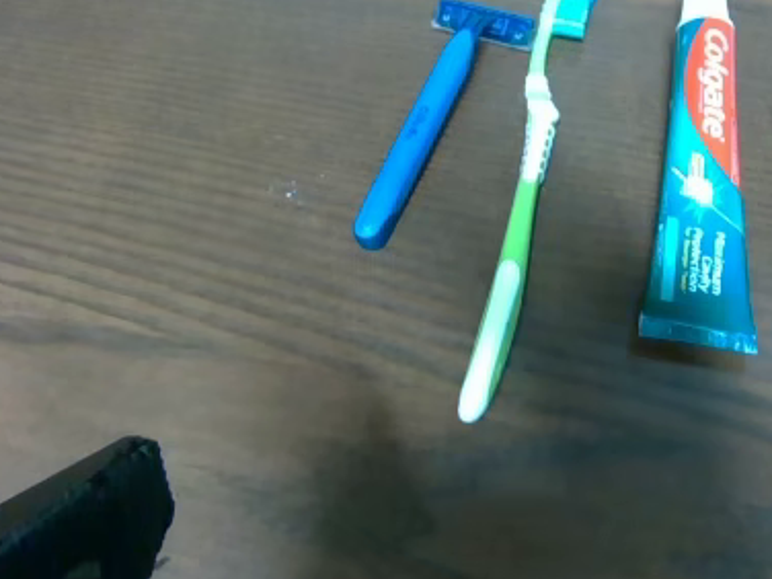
**Question:** Given the gripper's current pointing direction, how far ahead of the fingertips is the green toothbrush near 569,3? (in cm)
**Answer:** 20.8 centimeters

**Question:** What's the forward offset of the toothpaste near 697,311 from the fingertips along the tool axis? (in cm)
**Answer:** 9.5 centimeters

**Question:** Sighting down the gripper, is the blue razor within 2 centimeters of that line? Return a boolean.
**Answer:** false

